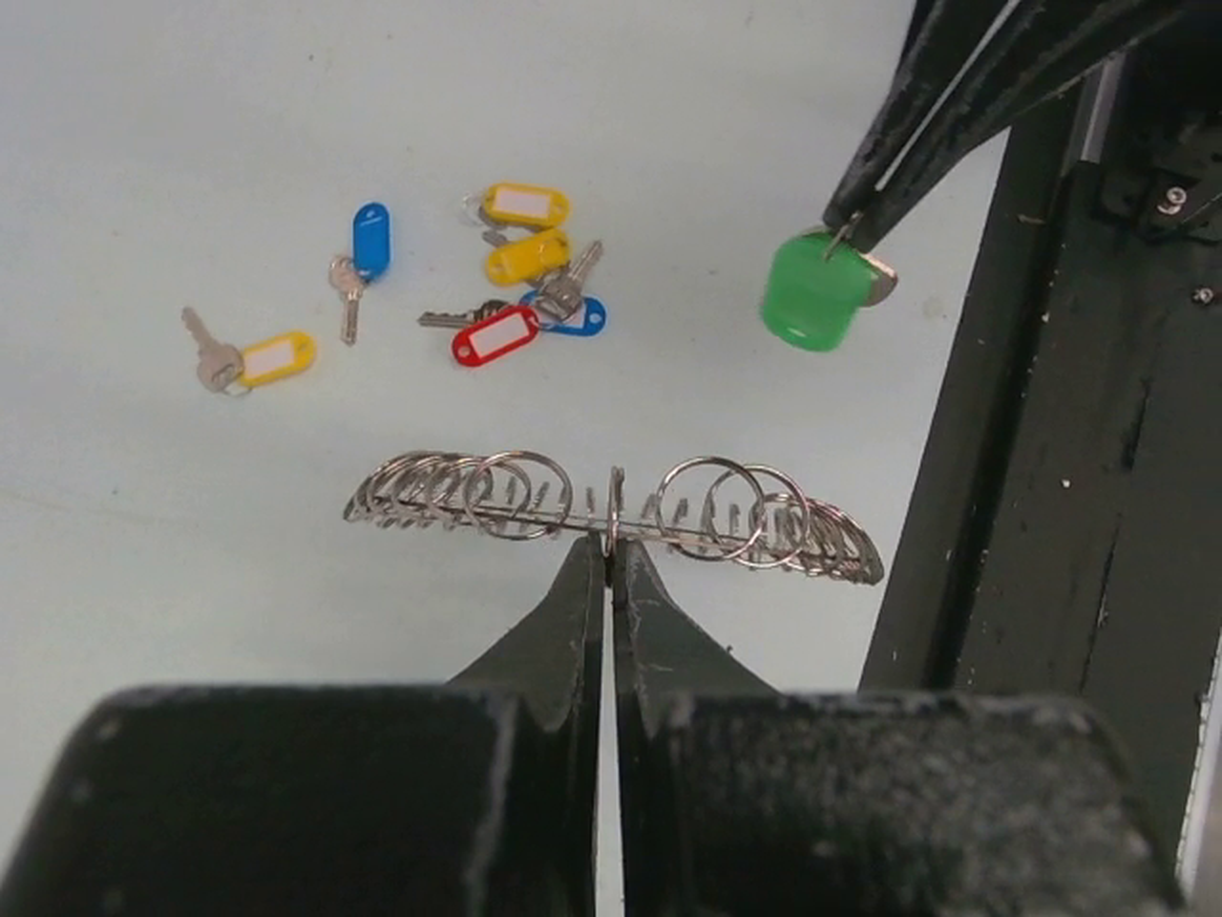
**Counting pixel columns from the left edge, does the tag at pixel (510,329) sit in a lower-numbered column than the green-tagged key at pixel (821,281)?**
Yes

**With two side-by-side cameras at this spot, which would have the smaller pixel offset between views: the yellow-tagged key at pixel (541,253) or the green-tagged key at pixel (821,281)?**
The yellow-tagged key

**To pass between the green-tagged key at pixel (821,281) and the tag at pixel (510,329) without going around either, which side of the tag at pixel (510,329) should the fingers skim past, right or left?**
Right

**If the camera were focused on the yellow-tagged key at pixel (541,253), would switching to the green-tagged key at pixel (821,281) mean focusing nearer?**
Yes

